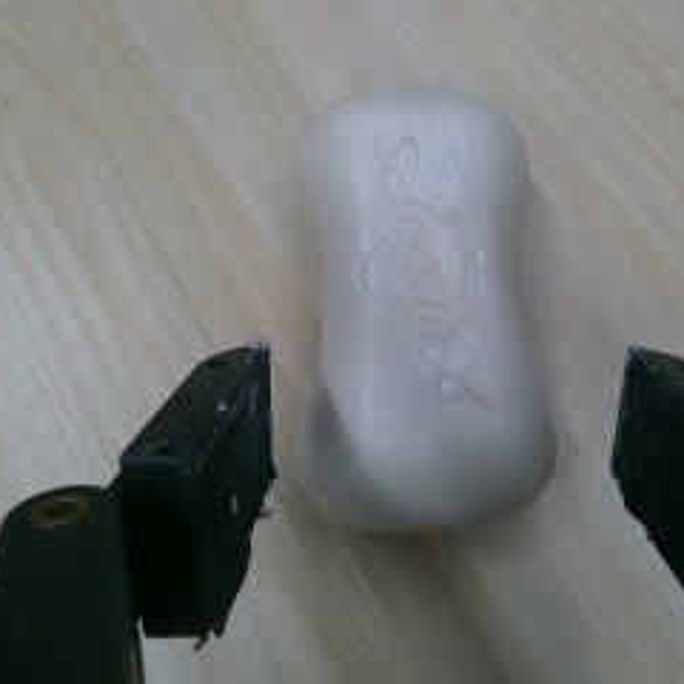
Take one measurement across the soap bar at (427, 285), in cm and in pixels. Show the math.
Actual size ~ 8.8 cm
Edges: (427, 92), (427, 528)
Size in pixels = 528 - 92 = 436 px
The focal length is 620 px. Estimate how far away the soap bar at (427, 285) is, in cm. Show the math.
Distance = focal length * actual size / size in pixels = 620 * 8.8 / 436 = 12.5 cm
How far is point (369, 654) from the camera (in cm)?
13.0
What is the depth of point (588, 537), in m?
0.138
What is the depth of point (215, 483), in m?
0.072
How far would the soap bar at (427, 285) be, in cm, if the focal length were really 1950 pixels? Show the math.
Distance = focal length * actual size / size in pixels = 1950 * 8.8 / 436 = 39.4 cm
